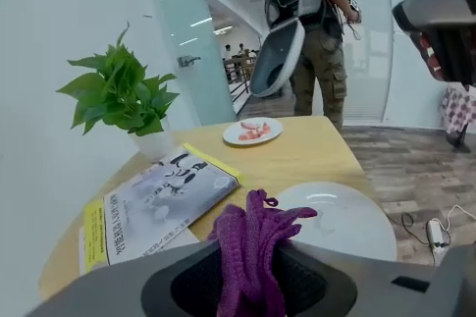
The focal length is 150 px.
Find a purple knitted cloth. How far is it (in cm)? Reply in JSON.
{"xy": [247, 300], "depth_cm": 7.7}
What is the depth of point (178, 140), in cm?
43.1
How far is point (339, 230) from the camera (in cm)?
14.5
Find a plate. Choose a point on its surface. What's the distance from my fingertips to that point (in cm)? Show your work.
Where the fingertips would meet: pixel (256, 233), depth ≈ 11.0 cm
Plate: pixel (251, 131), depth ≈ 37.5 cm
Forward = object depth - fingertip depth = 37.5 - 11.0 = 26.5 cm
Right of the fingertips ≈ 0.5 cm
Down from the fingertips ≈ -14.4 cm
Straight-line distance = √(forward² + right² + down²) = √(26.5² + 0.5² + (-14.4)²) = 30.2 cm
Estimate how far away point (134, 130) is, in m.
0.262
